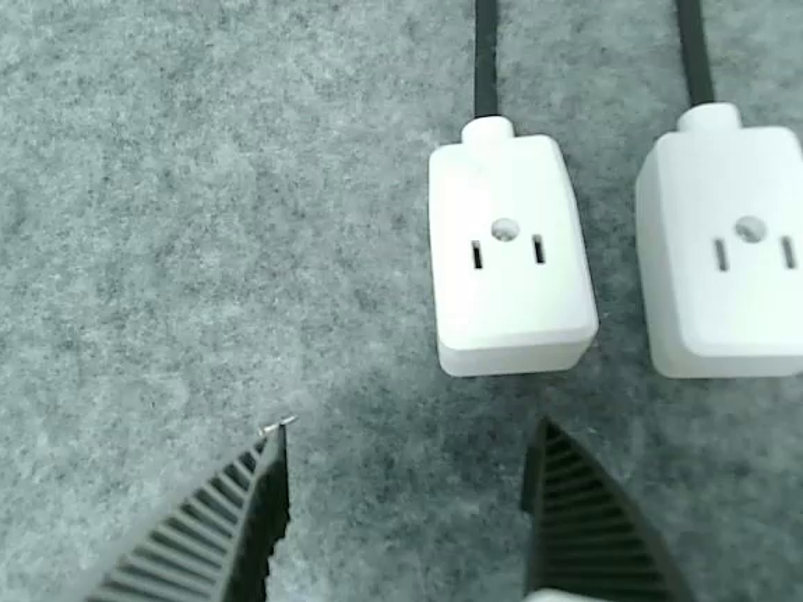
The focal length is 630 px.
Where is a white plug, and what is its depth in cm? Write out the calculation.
Position in the image: (721, 182)
Endpoints: (719, 104), (719, 376)
Span in the image = 376 - 104 = 272 px
True span ≈ 5.7 cm
Distance = focal length * true span / span in the image = 630 * 5.7 / 272 = 13.2 cm
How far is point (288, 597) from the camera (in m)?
0.14
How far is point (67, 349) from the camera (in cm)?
15.9
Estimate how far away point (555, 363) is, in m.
0.13
